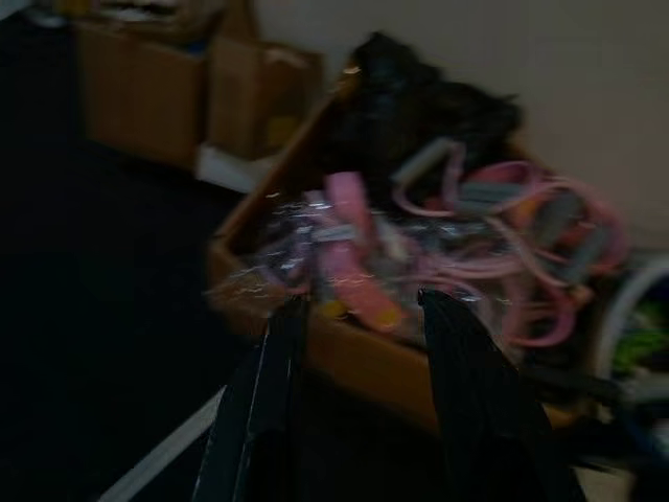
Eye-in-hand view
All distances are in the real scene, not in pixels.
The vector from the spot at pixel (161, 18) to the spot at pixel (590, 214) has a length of 80 centimeters.
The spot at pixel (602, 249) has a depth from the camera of 54 centimeters.
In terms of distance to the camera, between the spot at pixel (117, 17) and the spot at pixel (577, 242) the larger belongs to the spot at pixel (117, 17).
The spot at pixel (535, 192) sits 53 centimeters from the camera.
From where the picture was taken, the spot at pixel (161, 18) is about 78 centimeters away.
